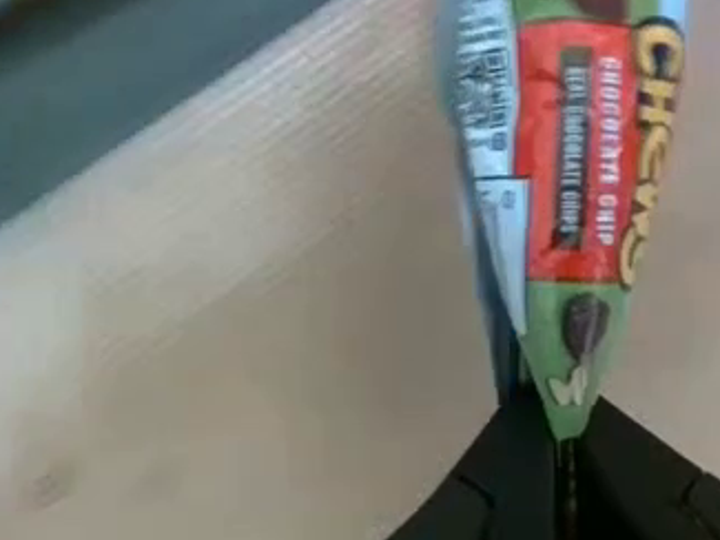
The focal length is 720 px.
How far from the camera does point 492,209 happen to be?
85mm

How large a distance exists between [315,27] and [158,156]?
0.035m

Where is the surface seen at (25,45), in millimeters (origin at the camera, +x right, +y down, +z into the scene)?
(-54, -37, 129)

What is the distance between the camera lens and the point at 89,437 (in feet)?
0.464

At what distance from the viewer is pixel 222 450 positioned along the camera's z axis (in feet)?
0.462

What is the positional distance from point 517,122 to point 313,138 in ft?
0.179

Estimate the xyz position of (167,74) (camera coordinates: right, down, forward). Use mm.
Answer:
(-32, -33, 129)

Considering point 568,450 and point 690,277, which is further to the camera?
point 690,277

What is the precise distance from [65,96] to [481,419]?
0.093 m

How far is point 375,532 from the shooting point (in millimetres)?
142

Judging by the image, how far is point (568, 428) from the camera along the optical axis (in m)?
0.084

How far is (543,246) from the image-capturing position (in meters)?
0.081

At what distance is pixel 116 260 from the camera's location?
136 millimetres

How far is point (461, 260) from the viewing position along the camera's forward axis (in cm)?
13.2

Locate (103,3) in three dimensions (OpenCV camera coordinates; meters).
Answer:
(-0.042, -0.044, 0.127)

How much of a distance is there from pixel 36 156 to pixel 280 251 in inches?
1.72

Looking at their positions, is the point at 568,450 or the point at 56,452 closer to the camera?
the point at 568,450

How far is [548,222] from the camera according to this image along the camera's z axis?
8.1 cm

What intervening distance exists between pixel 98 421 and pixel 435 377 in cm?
6.3

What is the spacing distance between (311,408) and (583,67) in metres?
0.084
